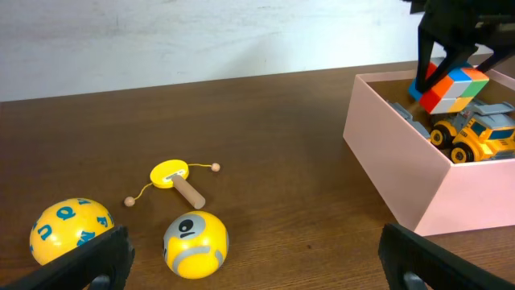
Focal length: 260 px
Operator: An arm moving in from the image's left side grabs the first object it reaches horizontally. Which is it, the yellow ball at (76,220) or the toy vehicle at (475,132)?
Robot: The yellow ball.
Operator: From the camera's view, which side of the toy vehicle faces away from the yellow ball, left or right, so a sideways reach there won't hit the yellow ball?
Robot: Right.
